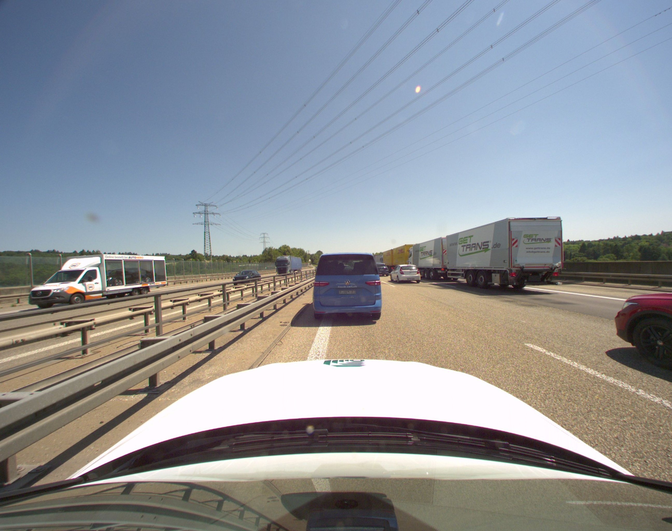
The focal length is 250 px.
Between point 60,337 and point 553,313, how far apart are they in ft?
37.3

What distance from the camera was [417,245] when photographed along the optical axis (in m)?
26.9

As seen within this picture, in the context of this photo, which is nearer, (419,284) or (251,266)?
(419,284)

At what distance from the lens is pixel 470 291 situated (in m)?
13.1

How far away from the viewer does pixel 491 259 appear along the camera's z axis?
13.7 metres

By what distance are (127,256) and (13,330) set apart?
1157 cm

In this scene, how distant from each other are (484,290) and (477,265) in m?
2.06

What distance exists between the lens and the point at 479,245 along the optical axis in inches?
583

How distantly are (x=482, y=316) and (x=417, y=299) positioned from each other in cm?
374

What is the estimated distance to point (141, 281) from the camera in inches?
751

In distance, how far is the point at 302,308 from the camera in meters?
8.36

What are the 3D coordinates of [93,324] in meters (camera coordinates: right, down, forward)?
(-4.32, 1.05, 4.38)

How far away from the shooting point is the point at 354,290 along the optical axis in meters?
6.46

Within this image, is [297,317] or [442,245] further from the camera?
[442,245]

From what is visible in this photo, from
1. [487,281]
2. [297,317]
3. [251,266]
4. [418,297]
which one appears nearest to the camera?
[297,317]

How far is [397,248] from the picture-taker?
3749 centimetres

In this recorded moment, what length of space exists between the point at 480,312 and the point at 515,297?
14.0 feet

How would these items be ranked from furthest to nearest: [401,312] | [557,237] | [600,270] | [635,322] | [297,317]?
[600,270]
[557,237]
[401,312]
[297,317]
[635,322]

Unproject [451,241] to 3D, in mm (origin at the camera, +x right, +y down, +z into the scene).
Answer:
(8209, -1622, 18678)

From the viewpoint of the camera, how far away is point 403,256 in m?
34.1

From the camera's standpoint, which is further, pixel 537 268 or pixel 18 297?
pixel 18 297

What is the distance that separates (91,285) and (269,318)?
15780 millimetres

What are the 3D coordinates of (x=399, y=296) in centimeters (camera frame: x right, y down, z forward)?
(276, 150, 1183)
